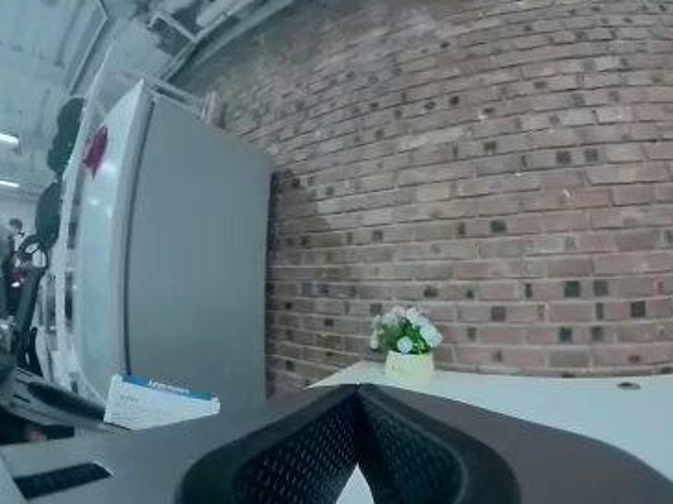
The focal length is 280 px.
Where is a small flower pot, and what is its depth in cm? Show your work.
Pixel: (413, 370)
Edges: (385, 366), (433, 369)
Size in pixels = √((433 − 385)² + (369 − 366)²) = 48 px
Real size ≈ 11.9 cm
Depth = focal length × real size / size in pixels = 280 × 11.9 / 48 = 69.4 cm
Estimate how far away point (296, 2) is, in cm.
116.9
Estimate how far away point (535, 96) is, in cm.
68.4
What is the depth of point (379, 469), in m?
0.084
